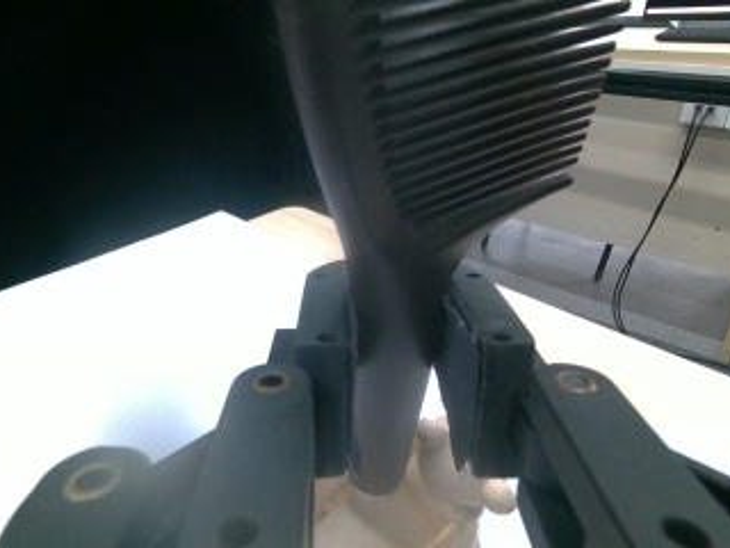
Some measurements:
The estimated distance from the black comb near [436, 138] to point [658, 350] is 0.37 m.
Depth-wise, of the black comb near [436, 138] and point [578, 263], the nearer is the black comb near [436, 138].
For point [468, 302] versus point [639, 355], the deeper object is point [639, 355].
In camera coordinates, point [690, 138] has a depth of 1.16 m.
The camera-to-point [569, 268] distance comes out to 1.79 m.
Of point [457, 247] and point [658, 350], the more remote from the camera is point [658, 350].
